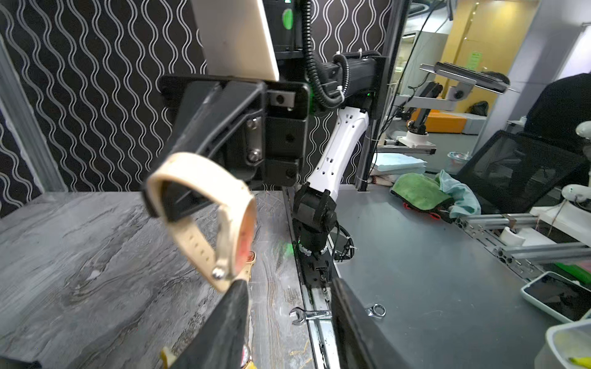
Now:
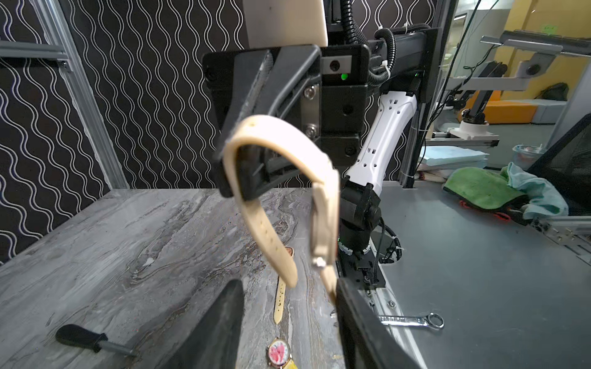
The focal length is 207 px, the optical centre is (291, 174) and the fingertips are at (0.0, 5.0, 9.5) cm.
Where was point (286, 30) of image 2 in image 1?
[239, 62]
